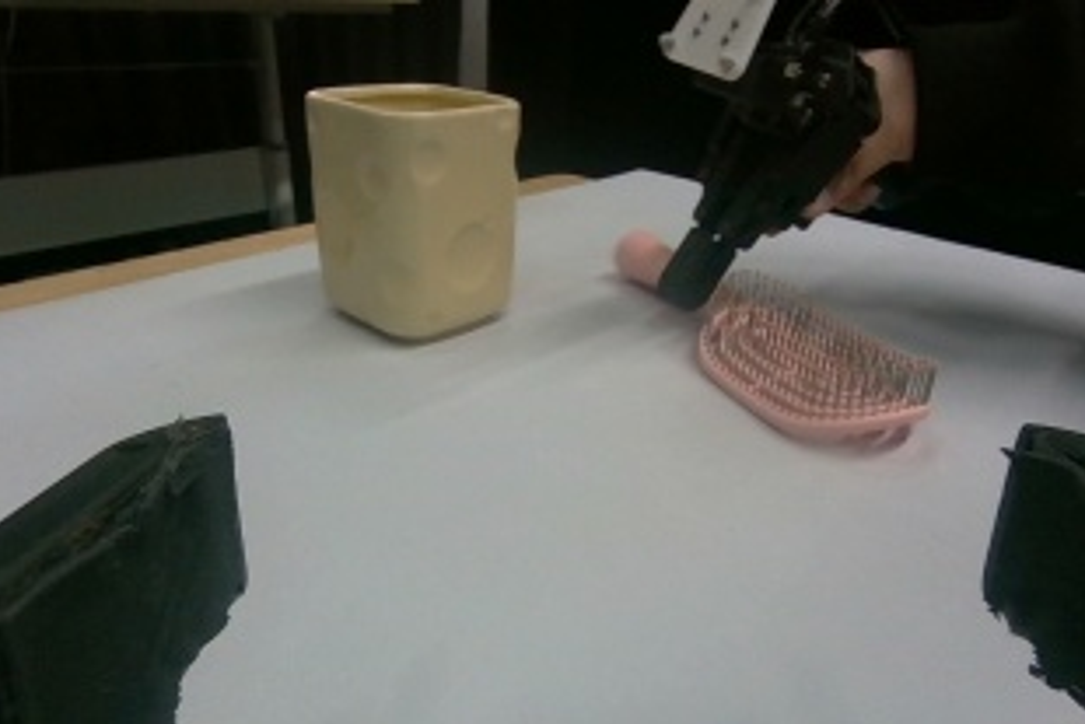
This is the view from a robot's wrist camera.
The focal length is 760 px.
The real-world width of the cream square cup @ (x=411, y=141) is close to 10 centimetres.
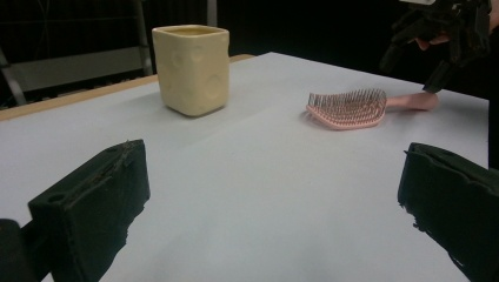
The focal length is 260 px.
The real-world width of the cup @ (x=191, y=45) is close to 10 centimetres.
